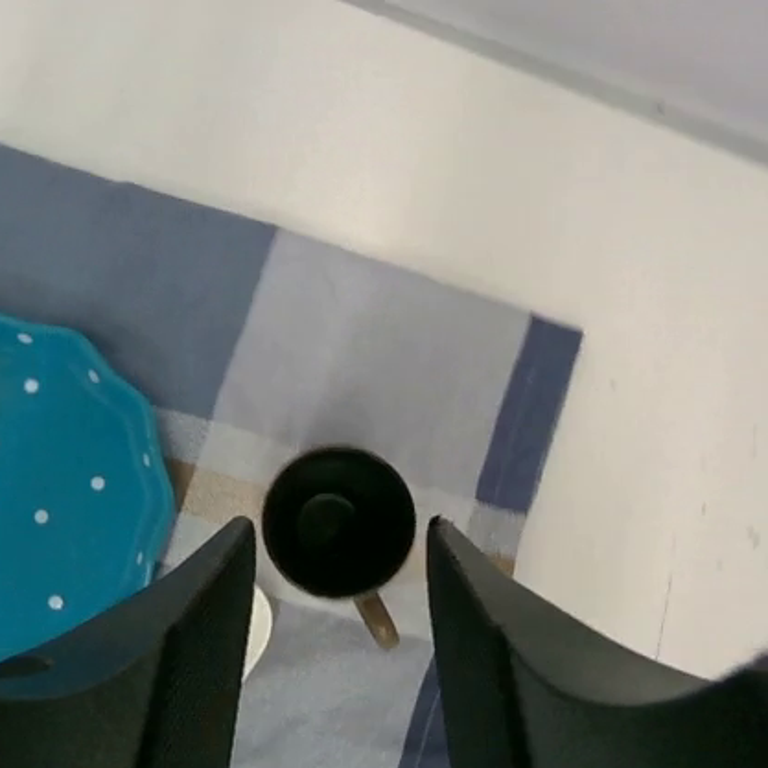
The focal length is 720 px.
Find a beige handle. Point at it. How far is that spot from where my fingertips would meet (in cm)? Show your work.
Where the fingertips would meet: pixel (342, 529), depth: about 14.9 cm
Beige handle: pixel (380, 625), depth: about 31.7 cm
Ahead = object depth - fingertip depth = 31.7 - 14.9 = 16.8 cm
Right of the fingertips: about 1.5 cm
Down from the fingertips: about 6.2 cm
Straight-line distance = sqrt(ahead^2 + right^2 + down^2) = sqrt(16.8^2 + 1.5^2 + 6.2^2) = 18.0 cm
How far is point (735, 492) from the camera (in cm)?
41.6
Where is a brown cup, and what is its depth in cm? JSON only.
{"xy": [337, 507], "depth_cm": 34.2}
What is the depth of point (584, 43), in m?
0.424
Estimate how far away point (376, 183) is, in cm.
42.2
